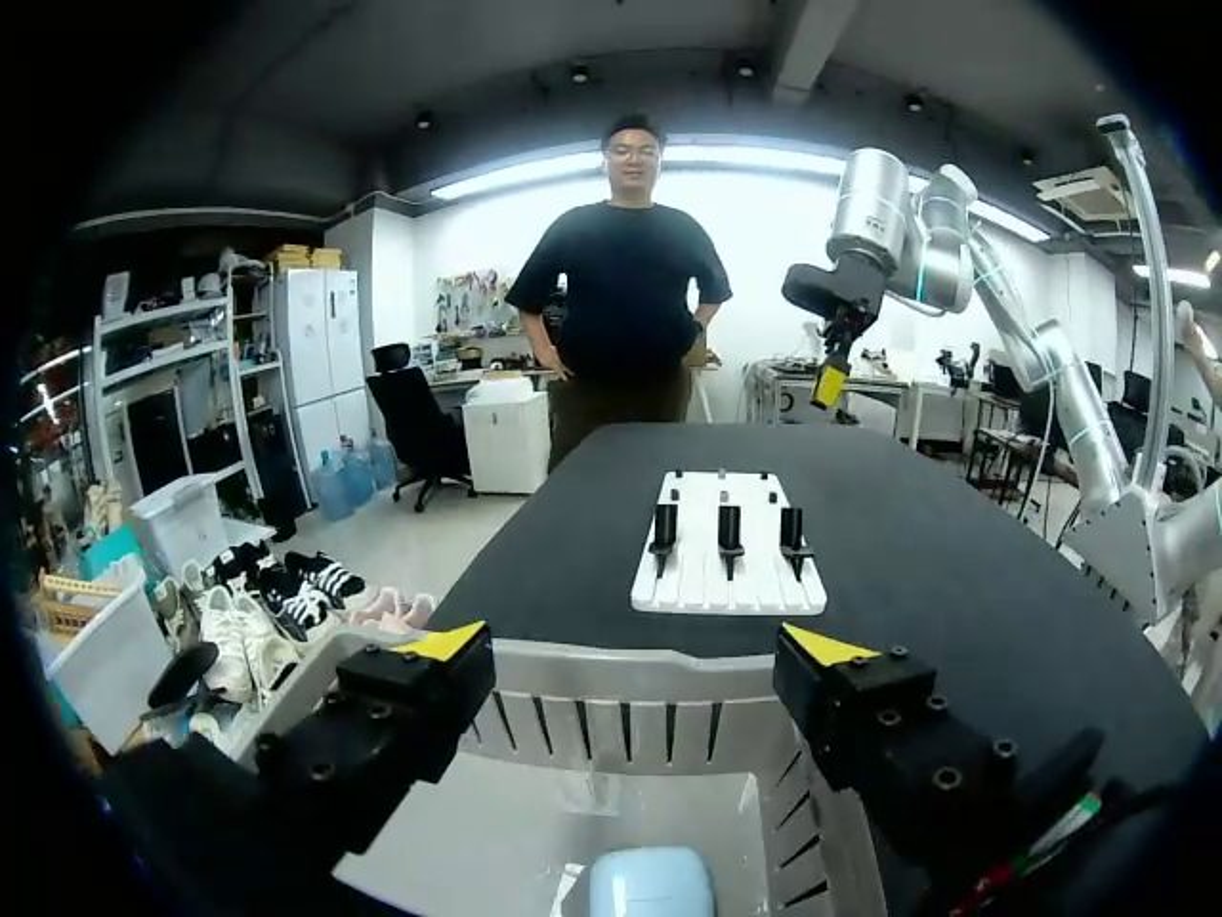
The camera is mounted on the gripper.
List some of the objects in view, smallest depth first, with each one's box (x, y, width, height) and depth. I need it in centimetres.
white pegboard rack: [632, 470, 195, 147]; 33.6 cm
white refrigerator: [275, 269, 95, 203]; 221.1 cm
blue water bottle: [313, 451, 40, 71]; 221.2 cm
black office chair: [367, 367, 110, 145]; 232.0 cm
white cabinet: [462, 392, 88, 103]; 238.1 cm
blue water bottle: [340, 437, 34, 71]; 241.7 cm
blue water bottle: [369, 432, 28, 57]; 269.3 cm

